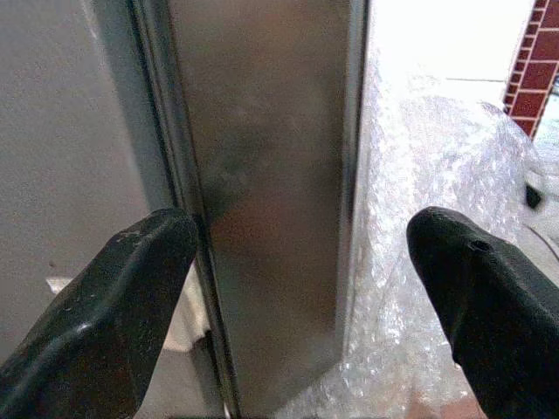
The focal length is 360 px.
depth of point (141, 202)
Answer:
10.6 centimeters
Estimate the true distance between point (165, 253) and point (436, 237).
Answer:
6.4 centimeters
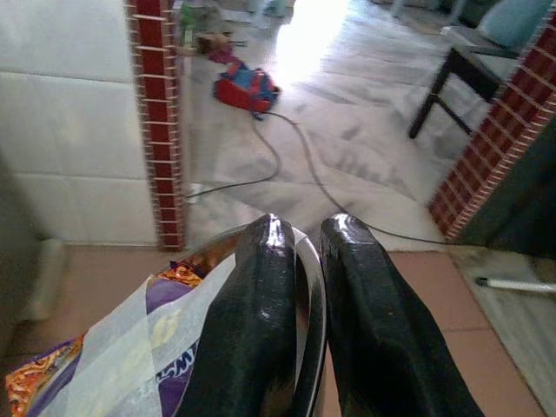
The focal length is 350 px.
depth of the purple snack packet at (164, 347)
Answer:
12.7 centimeters
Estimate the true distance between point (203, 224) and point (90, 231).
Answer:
29.9 centimeters
